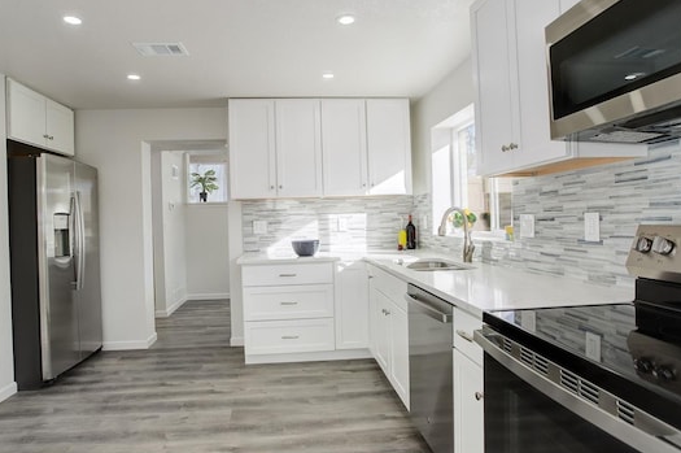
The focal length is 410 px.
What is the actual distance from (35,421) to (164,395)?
77cm

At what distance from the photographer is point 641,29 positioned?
105 cm

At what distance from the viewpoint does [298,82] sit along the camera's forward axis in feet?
11.0

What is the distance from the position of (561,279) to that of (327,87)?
94.8 inches

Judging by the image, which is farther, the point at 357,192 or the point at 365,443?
the point at 357,192

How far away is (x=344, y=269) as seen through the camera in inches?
143

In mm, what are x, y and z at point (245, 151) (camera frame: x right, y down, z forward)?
(-862, -683, 3710)

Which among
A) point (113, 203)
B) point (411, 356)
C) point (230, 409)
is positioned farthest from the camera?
point (113, 203)

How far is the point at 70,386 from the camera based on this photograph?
314 centimetres

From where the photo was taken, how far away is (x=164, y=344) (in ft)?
13.6

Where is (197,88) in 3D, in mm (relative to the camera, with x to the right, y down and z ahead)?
(-1203, -1157, 3417)

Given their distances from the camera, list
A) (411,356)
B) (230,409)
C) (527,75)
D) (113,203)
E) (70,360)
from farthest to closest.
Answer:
(113,203) → (70,360) → (230,409) → (411,356) → (527,75)

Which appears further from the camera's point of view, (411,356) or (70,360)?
(70,360)

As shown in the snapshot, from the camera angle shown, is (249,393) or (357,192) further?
(357,192)

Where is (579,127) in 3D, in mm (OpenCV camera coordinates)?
(721, -299, 1282)

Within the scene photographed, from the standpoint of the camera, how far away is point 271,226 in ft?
13.3

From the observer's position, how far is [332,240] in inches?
162

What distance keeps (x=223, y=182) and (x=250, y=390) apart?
4479 millimetres

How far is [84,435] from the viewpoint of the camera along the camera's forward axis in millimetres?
2401

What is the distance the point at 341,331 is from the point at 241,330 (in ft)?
3.61

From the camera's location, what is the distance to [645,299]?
135 centimetres

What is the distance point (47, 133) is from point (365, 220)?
2.96 meters

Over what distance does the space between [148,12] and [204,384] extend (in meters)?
2.54
